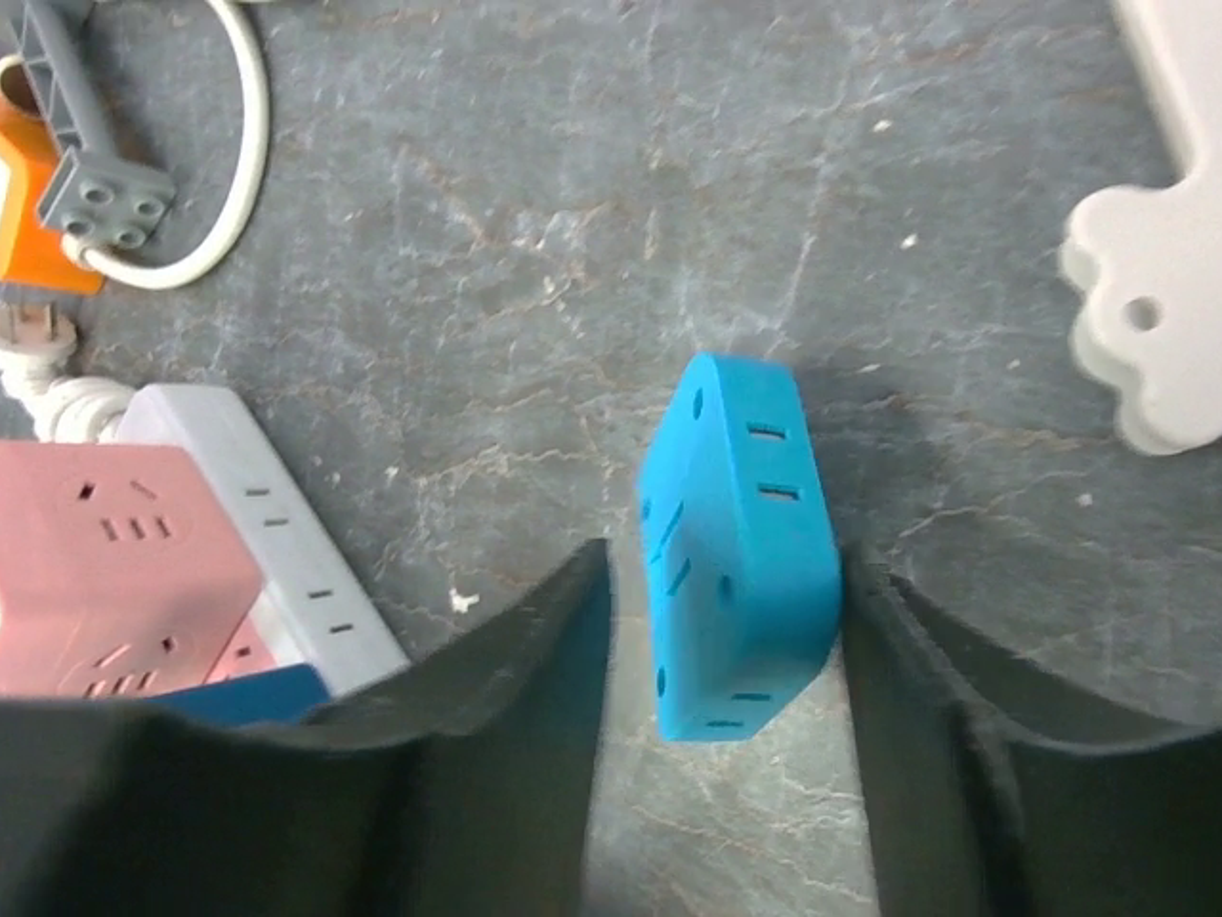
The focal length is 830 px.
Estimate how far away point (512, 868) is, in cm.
8.1
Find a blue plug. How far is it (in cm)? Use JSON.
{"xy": [741, 558], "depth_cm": 13.1}
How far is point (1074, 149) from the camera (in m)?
0.157
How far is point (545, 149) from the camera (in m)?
0.219
